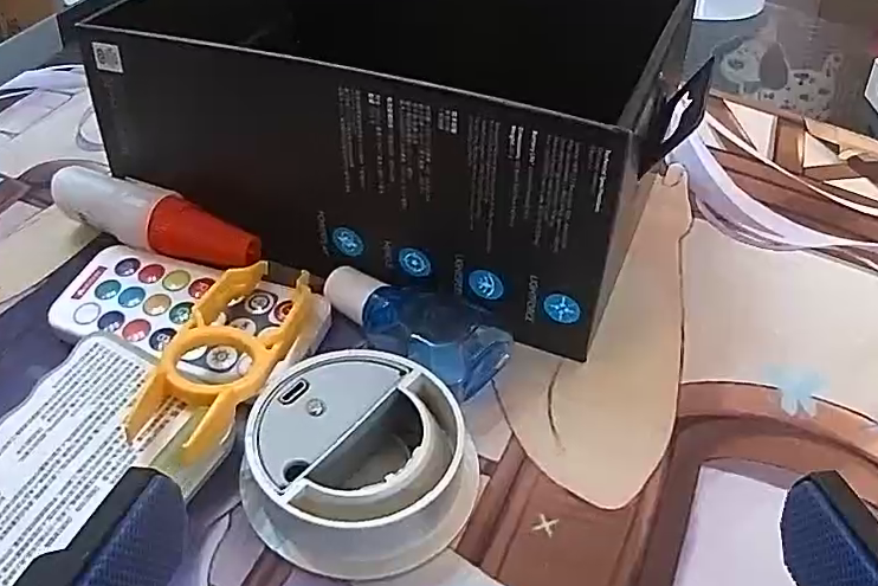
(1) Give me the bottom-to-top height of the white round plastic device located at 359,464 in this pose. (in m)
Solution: The white round plastic device located at 359,464 rises 0.02 meters from the table.
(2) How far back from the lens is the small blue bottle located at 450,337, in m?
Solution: The camera is separated from the small blue bottle located at 450,337 by 0.18 meters.
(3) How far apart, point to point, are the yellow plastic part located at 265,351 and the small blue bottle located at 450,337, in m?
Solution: The estimated distance from the small blue bottle located at 450,337 to the yellow plastic part located at 265,351 is 0.05 meters.
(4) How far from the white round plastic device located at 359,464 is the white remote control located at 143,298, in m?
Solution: distance from the white remote control located at 143,298 to the white round plastic device located at 359,464 is roughly 0.09 meters
